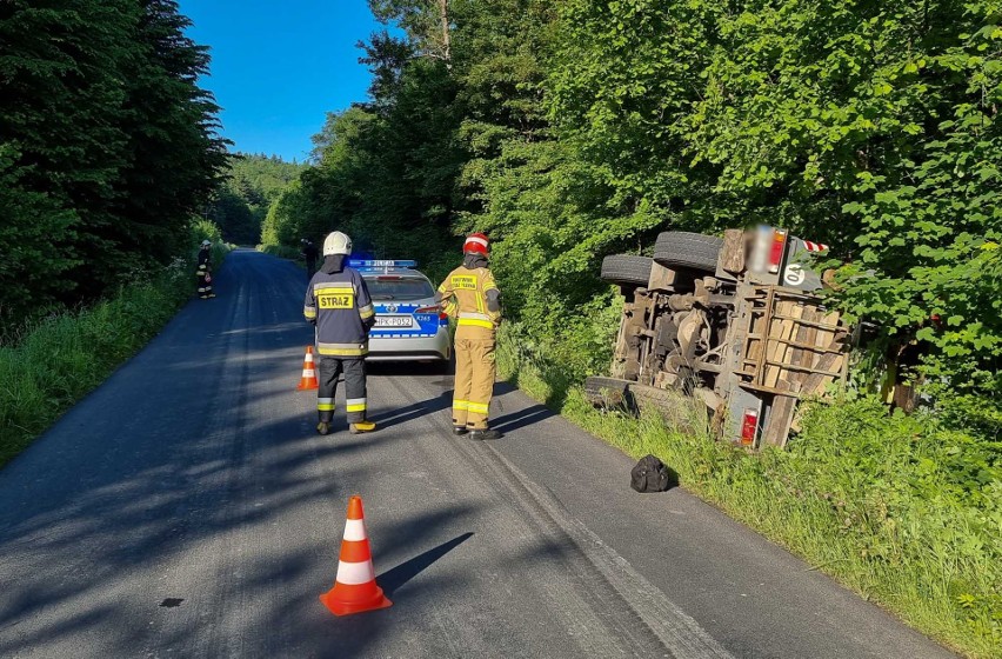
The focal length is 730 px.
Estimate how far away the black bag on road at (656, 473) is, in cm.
577.7
